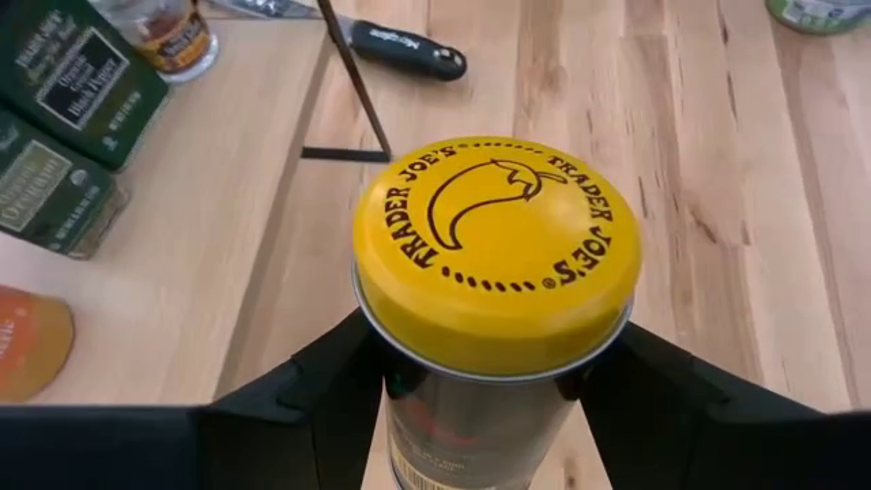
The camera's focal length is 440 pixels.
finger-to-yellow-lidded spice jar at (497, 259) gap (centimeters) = 4.9
